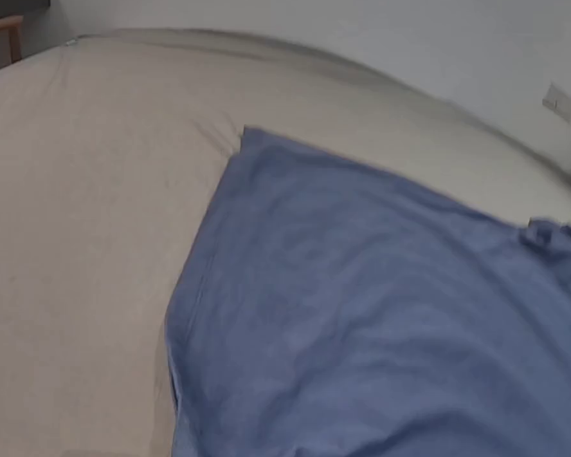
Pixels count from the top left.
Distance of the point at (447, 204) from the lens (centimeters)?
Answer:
50.2 cm
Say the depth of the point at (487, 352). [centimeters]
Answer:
28.3 cm
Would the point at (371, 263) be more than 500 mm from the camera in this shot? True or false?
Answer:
false
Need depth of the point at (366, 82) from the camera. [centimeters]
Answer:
106.4 cm
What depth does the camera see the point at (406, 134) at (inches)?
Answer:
28.9 in
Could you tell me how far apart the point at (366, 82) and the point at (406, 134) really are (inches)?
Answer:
16.1 in
